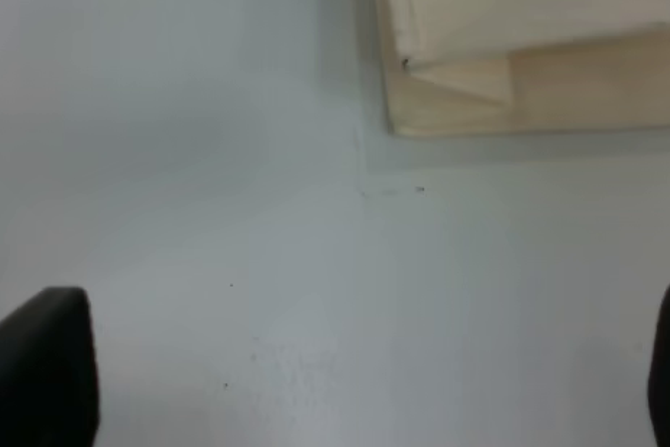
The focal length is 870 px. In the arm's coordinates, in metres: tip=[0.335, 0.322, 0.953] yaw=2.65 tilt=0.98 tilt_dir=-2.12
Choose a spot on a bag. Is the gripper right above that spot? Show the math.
Bag: at (573, 0)
Spot straight below the gripper: below the image
Gap right in the image ≈ 0.118 m
Gap up in the image ≈ 0.230 m
Image right, in the arm's axes = (cos(yaw), sin(yaw)) = (cos(2.65), sin(2.65)) = (-0.882, 0.472)
Image up, in the arm's axes = (-sin(yaw), cos(yaw)) = (-0.472, -0.882)
Move = gap right × image right + gap up × image up = 0.118 × (-0.882, 0.472) + 0.230 × (-0.472, -0.882) = (-0.213, -0.147) m
New position = tip + move = (0.335, 0.322) + (-0.213, -0.147) = (0.122, 0.175) m
Length of the move = √((-0.213)² + (-0.147)²) = 0.259 m
Lined up (within 0.02 m)? 0.259 ≥ 0.02, so no
